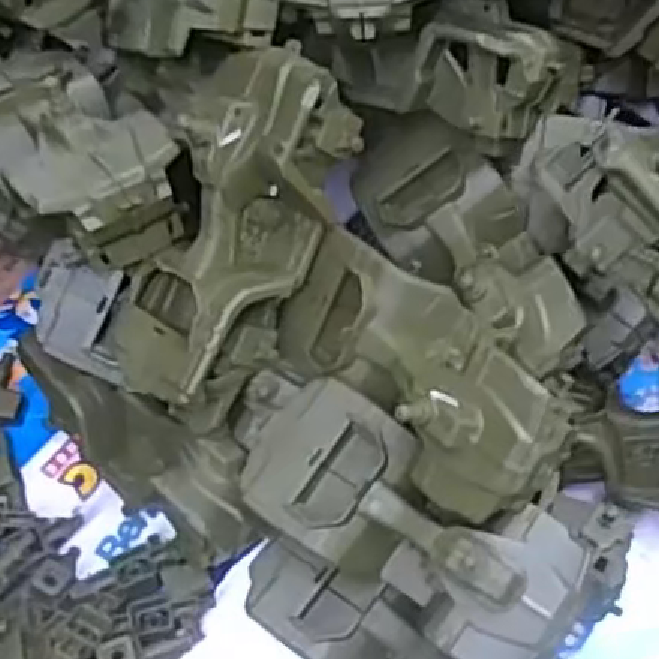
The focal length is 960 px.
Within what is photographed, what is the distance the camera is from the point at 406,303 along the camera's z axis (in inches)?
18.65

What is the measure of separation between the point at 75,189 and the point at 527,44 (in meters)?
0.229

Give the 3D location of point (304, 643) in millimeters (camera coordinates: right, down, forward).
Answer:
(-12, 163, 490)

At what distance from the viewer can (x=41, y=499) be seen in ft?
1.964

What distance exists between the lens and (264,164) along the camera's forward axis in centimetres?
45.8

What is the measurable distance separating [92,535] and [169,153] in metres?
0.239

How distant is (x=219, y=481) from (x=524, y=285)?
7.70 inches

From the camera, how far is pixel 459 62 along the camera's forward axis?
49.6cm

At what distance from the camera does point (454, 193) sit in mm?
531

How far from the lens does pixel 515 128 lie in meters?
0.499

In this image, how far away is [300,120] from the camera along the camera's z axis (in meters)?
0.452

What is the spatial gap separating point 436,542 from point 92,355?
220mm

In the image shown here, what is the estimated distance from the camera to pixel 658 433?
52.1 cm

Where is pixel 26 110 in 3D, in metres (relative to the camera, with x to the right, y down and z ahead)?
(-0.157, -0.115, 0.548)

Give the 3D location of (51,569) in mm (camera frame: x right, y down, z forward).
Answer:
(-153, 137, 554)

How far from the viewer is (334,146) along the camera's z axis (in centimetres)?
48.0

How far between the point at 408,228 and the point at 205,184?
0.400 ft
